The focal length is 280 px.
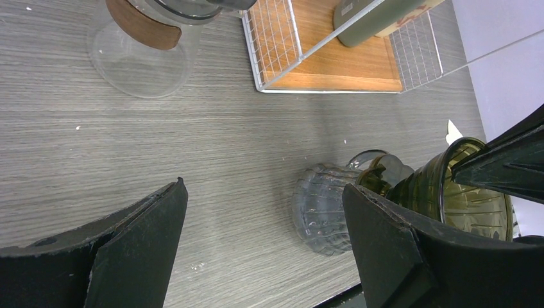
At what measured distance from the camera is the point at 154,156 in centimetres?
25.4

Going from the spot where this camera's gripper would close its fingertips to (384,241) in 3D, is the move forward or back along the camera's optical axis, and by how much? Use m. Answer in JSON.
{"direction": "back", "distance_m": 0.051}

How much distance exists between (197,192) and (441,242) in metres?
0.233

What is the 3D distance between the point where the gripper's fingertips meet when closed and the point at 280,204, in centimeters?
17.5

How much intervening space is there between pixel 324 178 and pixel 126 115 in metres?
0.206

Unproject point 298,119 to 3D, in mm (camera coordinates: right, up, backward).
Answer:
(34, 45, -357)

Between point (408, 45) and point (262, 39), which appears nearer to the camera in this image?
point (262, 39)

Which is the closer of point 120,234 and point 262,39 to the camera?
point 120,234

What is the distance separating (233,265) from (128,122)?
16.8 cm

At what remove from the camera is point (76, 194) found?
21.7 cm

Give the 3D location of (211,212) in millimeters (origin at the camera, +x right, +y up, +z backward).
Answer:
(-60, -57, -274)

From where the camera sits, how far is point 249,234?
0.291 meters

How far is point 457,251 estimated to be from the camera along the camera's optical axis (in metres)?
0.061

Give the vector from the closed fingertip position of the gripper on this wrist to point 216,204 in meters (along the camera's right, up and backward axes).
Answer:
(-0.052, -0.031, -0.129)

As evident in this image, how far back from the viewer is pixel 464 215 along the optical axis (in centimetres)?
24.2

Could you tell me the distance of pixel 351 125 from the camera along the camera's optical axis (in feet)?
1.348

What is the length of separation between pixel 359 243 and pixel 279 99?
0.813ft

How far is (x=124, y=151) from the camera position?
240mm

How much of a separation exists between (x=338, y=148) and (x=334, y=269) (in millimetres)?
159

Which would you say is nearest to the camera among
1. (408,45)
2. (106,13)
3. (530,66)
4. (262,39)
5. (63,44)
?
(106,13)

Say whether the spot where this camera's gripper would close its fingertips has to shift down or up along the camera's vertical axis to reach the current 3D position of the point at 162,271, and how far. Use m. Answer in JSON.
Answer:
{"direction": "down", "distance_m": 0.030}

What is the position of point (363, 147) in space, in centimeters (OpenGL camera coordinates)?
(13.8, 1.1, -41.9)

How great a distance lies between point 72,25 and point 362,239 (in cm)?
28.2

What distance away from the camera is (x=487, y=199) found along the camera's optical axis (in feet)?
0.771

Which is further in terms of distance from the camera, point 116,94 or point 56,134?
point 116,94

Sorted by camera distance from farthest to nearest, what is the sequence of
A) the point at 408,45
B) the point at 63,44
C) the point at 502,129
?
the point at 502,129
the point at 408,45
the point at 63,44

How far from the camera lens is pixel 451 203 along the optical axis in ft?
0.817
